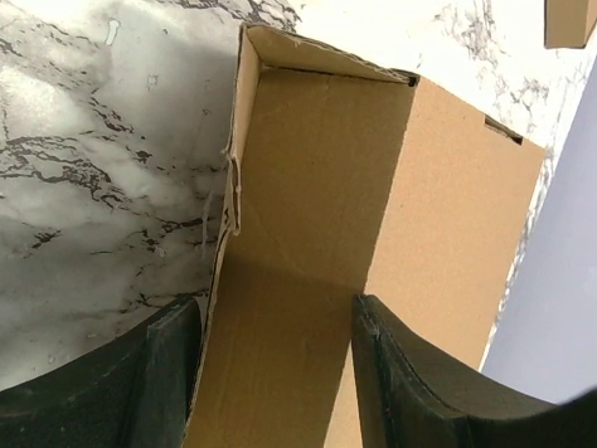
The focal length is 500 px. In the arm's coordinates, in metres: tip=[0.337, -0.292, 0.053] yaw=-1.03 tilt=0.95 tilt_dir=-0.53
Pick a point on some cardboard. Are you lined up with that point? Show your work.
Cardboard: pixel (378, 186)
Spot straight below the gripper: (220, 279)
Gap right in the image ~ 0.026 m
Gap up in the image ~ 0.034 m
Image right, in the arm's axes = (cos(yaw), sin(yaw)) = (cos(-1.03), sin(-1.03)) = (0.515, -0.857)
Image up, in the arm's axes = (-sin(yaw), cos(yaw)) = (0.857, 0.515)
Move = gap right * image right + gap up * image up = 0.026 * (0.515, -0.857) + 0.034 * (0.857, 0.515) = (0.043, -0.005) m
Goal = tip + move = (0.337, -0.292) + (0.043, -0.005) = (0.380, -0.297) m
Distance to move = sqrt(0.043**2 + (-0.005)**2) = 0.043 m
Lined up (within 0.02 m)? 0.043 >= 0.02, so no
